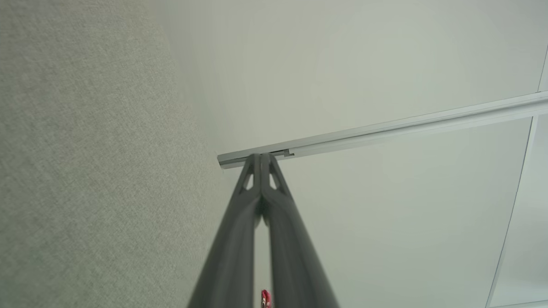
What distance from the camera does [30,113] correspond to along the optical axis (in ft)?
0.456

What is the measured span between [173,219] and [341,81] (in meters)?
0.579

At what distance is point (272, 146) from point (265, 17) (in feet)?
1.247

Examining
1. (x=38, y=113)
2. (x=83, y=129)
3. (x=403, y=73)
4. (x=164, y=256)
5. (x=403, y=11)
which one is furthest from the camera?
(x=403, y=73)

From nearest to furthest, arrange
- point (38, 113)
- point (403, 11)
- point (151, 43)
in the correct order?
point (38, 113)
point (151, 43)
point (403, 11)

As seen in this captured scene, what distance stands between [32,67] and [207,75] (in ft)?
1.832

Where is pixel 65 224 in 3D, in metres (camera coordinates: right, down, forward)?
(-0.147, 0.050, 0.151)

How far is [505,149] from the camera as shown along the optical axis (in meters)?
0.673

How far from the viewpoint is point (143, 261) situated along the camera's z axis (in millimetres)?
211

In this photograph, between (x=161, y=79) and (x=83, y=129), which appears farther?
(x=161, y=79)

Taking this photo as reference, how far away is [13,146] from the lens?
128mm

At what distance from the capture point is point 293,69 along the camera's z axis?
2.129 ft

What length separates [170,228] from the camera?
0.835ft

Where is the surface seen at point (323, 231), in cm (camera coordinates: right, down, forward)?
(18.8, 29.2, 87.5)

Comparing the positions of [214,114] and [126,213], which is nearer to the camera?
[126,213]

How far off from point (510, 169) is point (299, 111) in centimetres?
68.3

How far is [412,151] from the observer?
0.720 m

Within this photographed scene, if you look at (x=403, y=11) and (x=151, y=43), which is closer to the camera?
(x=151, y=43)

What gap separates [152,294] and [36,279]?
0.105 m

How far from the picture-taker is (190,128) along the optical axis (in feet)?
1.152

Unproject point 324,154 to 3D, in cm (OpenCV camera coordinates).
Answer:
(16.7, -0.1, 75.2)

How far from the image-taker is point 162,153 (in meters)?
0.268

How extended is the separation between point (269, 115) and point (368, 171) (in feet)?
1.239
